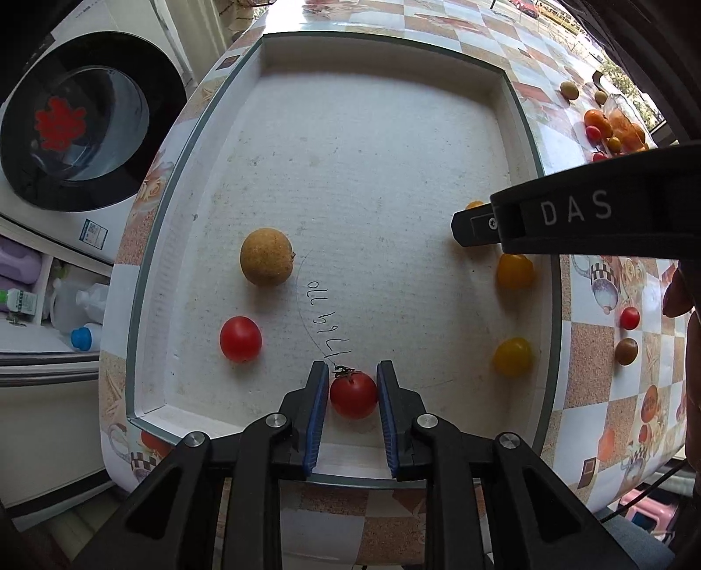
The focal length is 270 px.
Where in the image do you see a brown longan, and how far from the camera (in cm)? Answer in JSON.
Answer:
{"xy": [265, 257], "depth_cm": 11.2}

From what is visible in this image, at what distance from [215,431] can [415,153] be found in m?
0.20

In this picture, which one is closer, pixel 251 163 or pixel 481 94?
pixel 251 163

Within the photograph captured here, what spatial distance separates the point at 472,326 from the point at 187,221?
0.573 ft

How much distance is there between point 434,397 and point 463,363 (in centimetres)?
2.4

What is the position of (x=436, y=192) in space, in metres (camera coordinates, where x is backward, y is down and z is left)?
(-0.147, -0.064, -0.049)

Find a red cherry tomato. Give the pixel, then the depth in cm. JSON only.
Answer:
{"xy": [353, 393], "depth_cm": 11.3}

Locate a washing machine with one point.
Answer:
(70, 127)

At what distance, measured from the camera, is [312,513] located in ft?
0.38

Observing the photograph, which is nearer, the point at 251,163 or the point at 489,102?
the point at 251,163

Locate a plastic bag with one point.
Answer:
[622,119]

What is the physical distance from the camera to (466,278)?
140mm

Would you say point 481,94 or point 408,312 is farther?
point 481,94

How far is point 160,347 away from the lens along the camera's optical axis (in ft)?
0.41

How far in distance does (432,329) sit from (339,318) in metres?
0.05

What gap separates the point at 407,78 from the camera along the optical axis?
16.6cm

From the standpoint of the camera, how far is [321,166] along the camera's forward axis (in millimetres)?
147

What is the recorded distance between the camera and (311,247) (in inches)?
5.44

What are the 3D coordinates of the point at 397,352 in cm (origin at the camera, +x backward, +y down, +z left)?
(-13.2, 2.6, -2.2)

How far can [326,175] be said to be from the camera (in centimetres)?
14.6

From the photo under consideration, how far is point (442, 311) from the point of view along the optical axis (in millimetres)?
136

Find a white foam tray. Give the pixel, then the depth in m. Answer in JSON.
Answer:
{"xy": [394, 145], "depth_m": 0.152}
